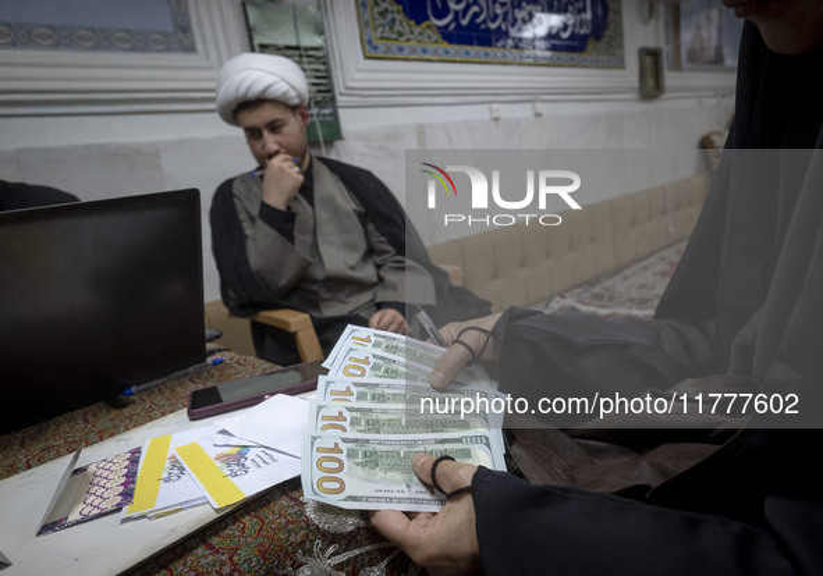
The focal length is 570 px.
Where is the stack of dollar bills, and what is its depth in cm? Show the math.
Location: (393, 423)
Opposite edges: (302, 454), (496, 390)
Size in the image = √((496 - 302)² + (454 - 390)²) = 204 px
Actual size ≈ 17.3 cm
Depth = focal length × actual size / size in the image = 570 × 17.3 / 204 = 48.3 cm
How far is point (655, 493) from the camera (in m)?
0.40
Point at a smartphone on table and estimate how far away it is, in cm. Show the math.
Location: (254, 390)
Opposite edges: (187, 408), (327, 370)
Size in the image = √((327 - 187)² + (408 - 370)²) = 145 px
Actual size ≈ 14.4 cm
Depth = focal length × actual size / size in the image = 570 × 14.4 / 145 = 56.6 cm
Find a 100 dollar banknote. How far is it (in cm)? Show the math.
Location: (386, 468)
Opposite edges: (301, 476), (502, 455)
Size in the image = √((502 - 301)² + (476 - 455)²) = 202 px
Actual size ≈ 15.4 cm
Depth = focal length × actual size / size in the image = 570 × 15.4 / 202 = 43.5 cm
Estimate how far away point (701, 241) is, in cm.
58.7
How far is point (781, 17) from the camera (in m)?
0.42
